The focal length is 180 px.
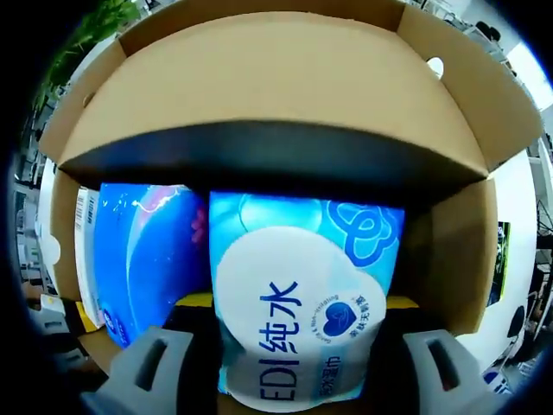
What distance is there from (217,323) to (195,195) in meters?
0.061

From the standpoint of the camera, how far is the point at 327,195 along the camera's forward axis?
73 mm

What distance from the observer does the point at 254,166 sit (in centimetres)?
6.7

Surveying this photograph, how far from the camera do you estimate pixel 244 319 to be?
2.52 inches

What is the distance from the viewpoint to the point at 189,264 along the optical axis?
3.01 inches

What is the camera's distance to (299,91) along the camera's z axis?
43mm

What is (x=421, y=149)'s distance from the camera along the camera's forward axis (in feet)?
0.134

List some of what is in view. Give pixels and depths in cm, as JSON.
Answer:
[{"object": "light blue wipes pack", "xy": [301, 303], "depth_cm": 6.4}, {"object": "brown shoe box", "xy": [285, 96], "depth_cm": 4.2}]

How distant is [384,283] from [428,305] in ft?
0.115

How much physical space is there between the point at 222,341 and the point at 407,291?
0.105m

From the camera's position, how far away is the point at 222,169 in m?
0.070

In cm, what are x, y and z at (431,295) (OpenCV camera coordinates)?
(7.2, 4.3, 6.3)

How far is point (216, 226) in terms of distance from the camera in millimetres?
71

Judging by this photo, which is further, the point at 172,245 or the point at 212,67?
the point at 172,245

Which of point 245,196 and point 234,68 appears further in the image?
point 245,196

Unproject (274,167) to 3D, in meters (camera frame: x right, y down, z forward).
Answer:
(-0.005, -0.016, 0.066)

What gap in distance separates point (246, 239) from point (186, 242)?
35mm
